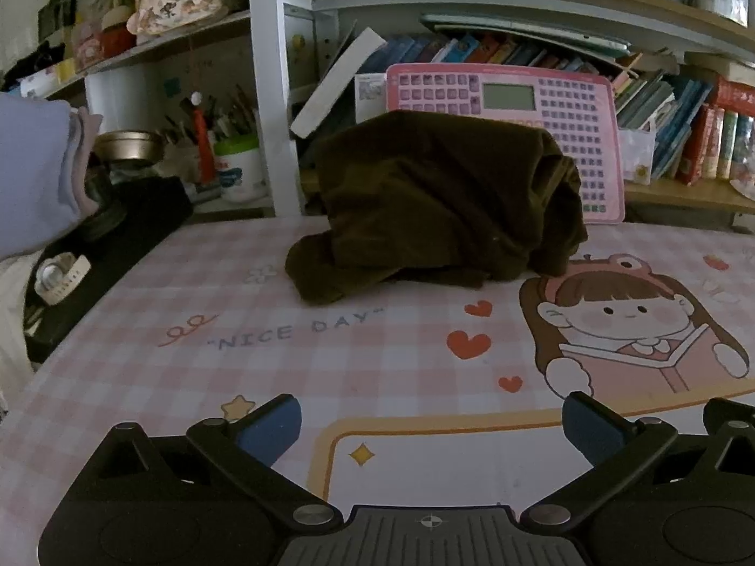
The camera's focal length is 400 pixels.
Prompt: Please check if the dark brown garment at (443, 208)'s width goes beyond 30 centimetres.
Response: Nope.

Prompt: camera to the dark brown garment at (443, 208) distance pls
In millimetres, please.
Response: 345 millimetres.

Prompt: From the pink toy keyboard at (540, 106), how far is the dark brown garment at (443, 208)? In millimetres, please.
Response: 257 millimetres.

